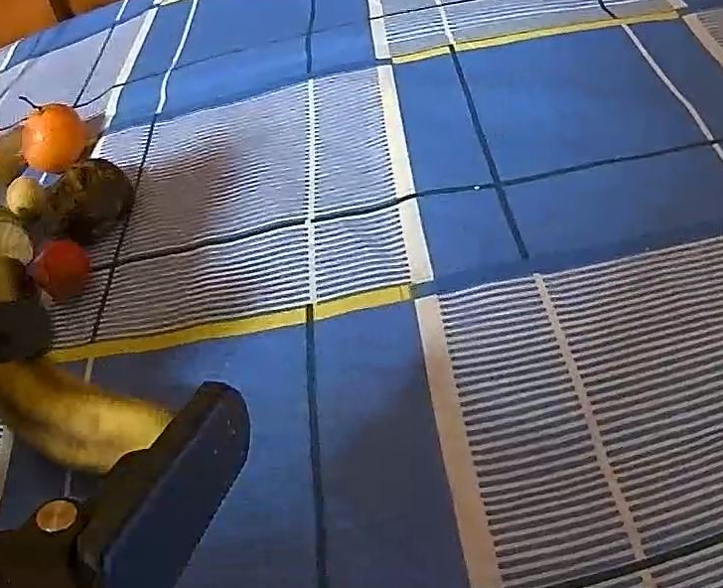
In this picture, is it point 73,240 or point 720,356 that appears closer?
point 720,356

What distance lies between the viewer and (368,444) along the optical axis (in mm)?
176

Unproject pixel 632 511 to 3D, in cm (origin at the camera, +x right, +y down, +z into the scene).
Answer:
(6.6, 5.9, 14.1)

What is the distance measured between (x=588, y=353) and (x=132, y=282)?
0.596ft

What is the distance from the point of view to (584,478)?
15.1cm

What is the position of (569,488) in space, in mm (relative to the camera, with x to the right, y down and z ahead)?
(52, 53, 150)

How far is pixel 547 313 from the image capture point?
18.9cm

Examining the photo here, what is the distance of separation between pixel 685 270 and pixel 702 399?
0.050m

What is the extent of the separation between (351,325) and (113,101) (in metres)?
0.243

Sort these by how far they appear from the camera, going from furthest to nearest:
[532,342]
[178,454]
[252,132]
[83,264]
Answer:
[252,132] > [83,264] > [532,342] > [178,454]

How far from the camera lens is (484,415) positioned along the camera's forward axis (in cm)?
17.2

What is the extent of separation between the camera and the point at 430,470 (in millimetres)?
165

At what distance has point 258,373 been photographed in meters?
0.203

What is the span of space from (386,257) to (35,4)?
0.491 meters

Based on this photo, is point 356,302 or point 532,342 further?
point 356,302

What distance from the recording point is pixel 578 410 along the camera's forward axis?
6.47 inches

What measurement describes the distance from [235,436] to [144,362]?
0.121 metres

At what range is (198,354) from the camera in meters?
0.215

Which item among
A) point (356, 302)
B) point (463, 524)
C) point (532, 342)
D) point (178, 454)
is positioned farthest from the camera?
point (356, 302)

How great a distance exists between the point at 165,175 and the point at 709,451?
0.262m

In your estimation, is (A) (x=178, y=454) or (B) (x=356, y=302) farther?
(B) (x=356, y=302)

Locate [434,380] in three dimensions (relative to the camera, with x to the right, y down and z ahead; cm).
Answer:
(2.2, 2.7, 18.4)

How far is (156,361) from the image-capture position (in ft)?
0.713
